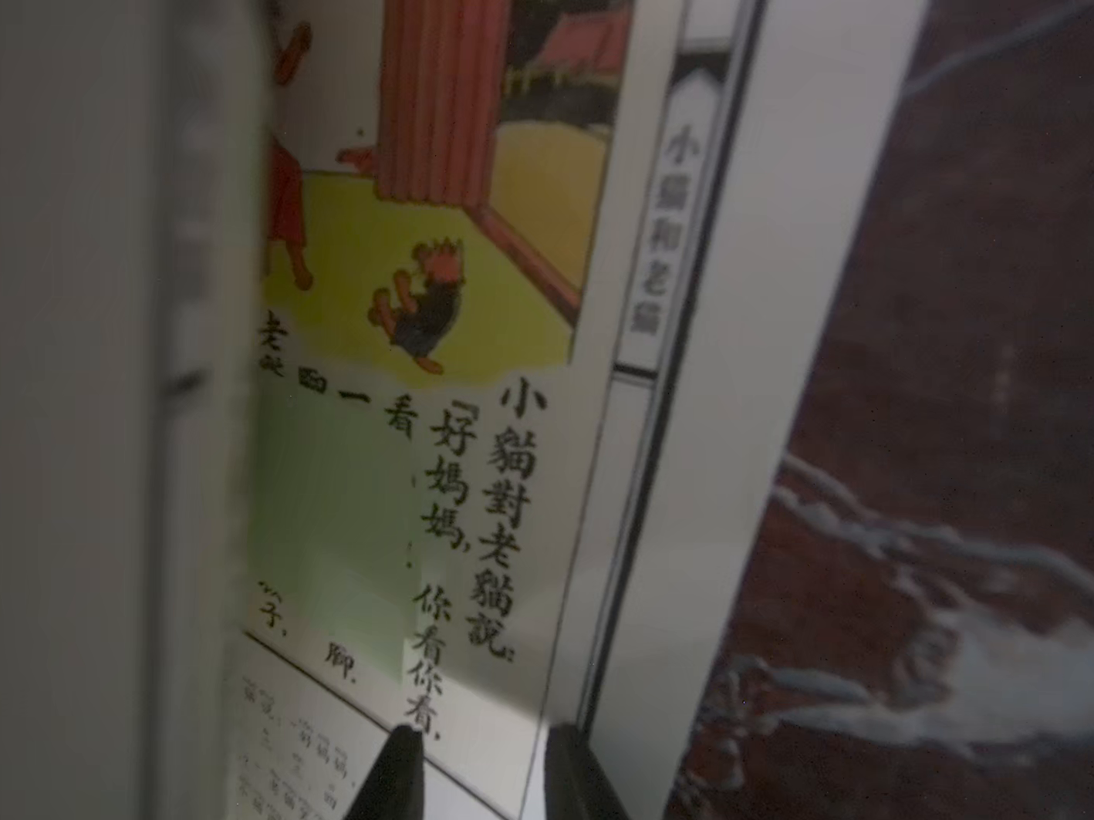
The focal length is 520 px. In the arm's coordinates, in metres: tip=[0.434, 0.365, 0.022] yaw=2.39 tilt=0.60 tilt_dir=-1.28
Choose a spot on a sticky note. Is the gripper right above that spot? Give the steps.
Sticky note: pixel (332, 514)
Where the gripper would land: (503, 728)
Error right in the image: about -0.043 m
Error up in the image: about 0.034 m
Image right, in the arm's axes = (cos(yaw), sin(yaw)) = (cos(2.39), sin(2.39)) = (-0.731, 0.683)
Image up, in the arm's axes = (-sin(yaw), cos(yaw)) = (-0.683, -0.731)
Move = error right * image right + error up * image up = -0.043 * (-0.731, 0.683) + 0.034 * (-0.683, -0.731) = (0.008, -0.054) m
Goal = tip + move = (0.434, 0.365) + (0.008, -0.054) = (0.442, 0.311) m
Length of the move = sqrt(0.008^2 + (-0.054)^2) = 0.055 m
Lined up (within 0.02 m)? 0.055 >= 0.02, so no
